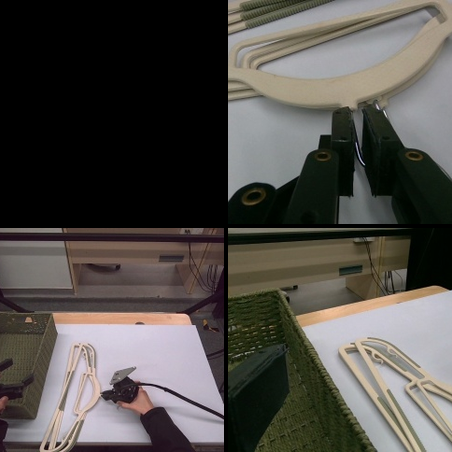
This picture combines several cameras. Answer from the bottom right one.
Q1. Which one is closer up, the surface at column 364, row 352 or the surface at column 236, row 282?
A1. The surface at column 364, row 352.

Q2. Let me know the depth of the surface at column 329, row 240. I need it in cm. Roughly is fine.
A2. 144cm.

Q3. Can you measure the surface at column 406, row 326 to the surface at column 441, row 379 in cm? Roughly is fine.
A3. 18cm.

Q4. Between the surface at column 441, row 379 and the surface at column 285, row 391, what's closest to the camera?
A4. The surface at column 285, row 391.

Q5. Can you tell how far the surface at column 406, row 326 is from the camera in cm? Roughly is fine.
A5. 48cm.

Q6. Give me the depth of the surface at column 297, row 272. I need it in cm. Roughly is fine.
A6. 147cm.

Q7. Between the surface at column 364, row 352 and the surface at column 285, row 391, how far is it in cm? Roughly is fine.
A7. 30cm.

